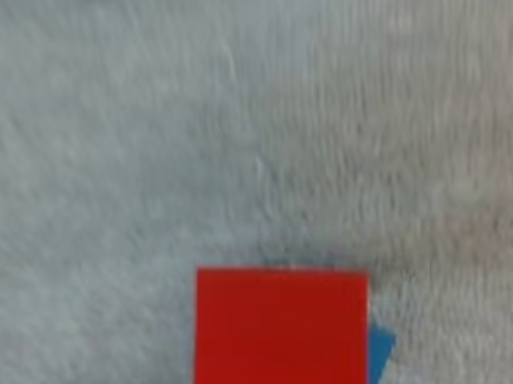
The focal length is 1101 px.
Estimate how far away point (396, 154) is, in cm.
32.6
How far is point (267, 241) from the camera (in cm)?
32.7
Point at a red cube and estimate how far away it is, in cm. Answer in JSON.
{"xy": [281, 354], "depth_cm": 24.9}
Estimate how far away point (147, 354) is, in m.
0.33
